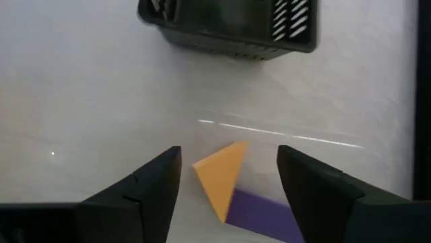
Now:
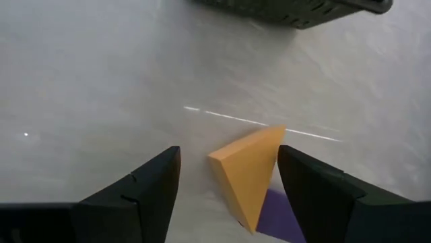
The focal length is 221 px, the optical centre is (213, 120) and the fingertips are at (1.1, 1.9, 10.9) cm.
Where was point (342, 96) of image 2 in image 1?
[306, 112]
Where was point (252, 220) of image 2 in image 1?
[221, 213]
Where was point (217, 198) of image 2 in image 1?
[199, 197]
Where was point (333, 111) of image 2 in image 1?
[299, 124]
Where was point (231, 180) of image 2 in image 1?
[205, 184]
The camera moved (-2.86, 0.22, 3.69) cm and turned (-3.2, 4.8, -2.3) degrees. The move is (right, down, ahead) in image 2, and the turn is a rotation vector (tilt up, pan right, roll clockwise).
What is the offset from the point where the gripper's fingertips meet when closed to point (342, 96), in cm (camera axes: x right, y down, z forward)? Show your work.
In image 1: (306, 112)
Lens distortion: small
Without the rotation = (306, 112) rotated by (3.2, -4.8, 2.3) degrees = (286, 103)
Shift in x = 286 − 342 = -56 px
Pixels from centre = 286 − 213 = 73 px
Depth = (focal length × move right − pixels from centre × move ahead) ÷ shift = (221 × (-2.86) − 73 × 3.69) ÷ (-56) = (-632.06 − 269.37) ÷ (-56) = -901.43 ÷ (-56) = 16.1 cm
Right of the camera = (x − centre x) × depth ÷ focal length = (342 − 213) × 16.1 ÷ 221 = 9.4 cm
Down from the camera = (y − centre y) × depth ÷ focal length = (96 − 120) × 16.1 ÷ 221 = -1.7 cm
From the fingertips = (right, down, depth) − fingertips = (9.4, -1.7, 16.1) − (1.1, 1.9, 10.9) = (8.3, -3.6, 5.2) cm
Between the fingers? no
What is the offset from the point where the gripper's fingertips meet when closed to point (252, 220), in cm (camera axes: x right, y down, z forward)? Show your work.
In image 1: (221, 213)
Lens distortion: small
Without the rotation = (221, 213) rotated by (3.2, -4.8, 2.3) degrees = (199, 199)
Shift in x = 199 − 252 = -53 px
Pixels from centre = 199 − 213 = -14 px
Depth = (focal length × move right − pixels from centre × move ahead) ÷ shift = (221 × (-2.86) − (-14) × 3.69) ÷ (-53) = (-632.06 − (-51.66)) ÷ (-53) = -580.4 ÷ (-53) = 11.0 cm
Right of the camera = (x − centre x) × depth ÷ focal length = (252 − 213) × 11.0 ÷ 221 = 1.9 cm
Down from the camera = (y − centre y) × depth ÷ focal length = (220 − 120) × 11.0 ÷ 221 = 5.0 cm
From the fingertips = (right, down, depth) − fingertips = (1.9, 5.0, 11.0) − (1.1, 1.9, 10.9) = (0.8, 3.1, 0.1) cm
Between the fingers? no
